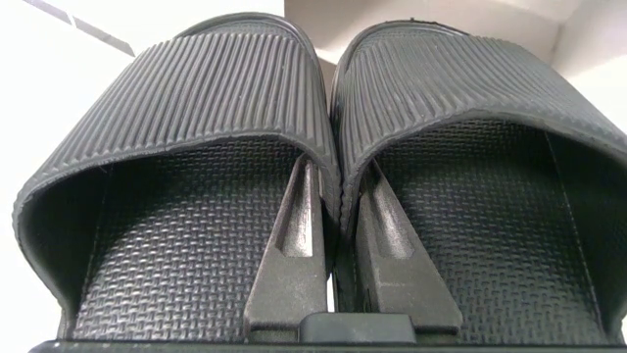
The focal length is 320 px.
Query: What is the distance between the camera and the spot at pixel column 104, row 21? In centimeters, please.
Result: 75.1 cm
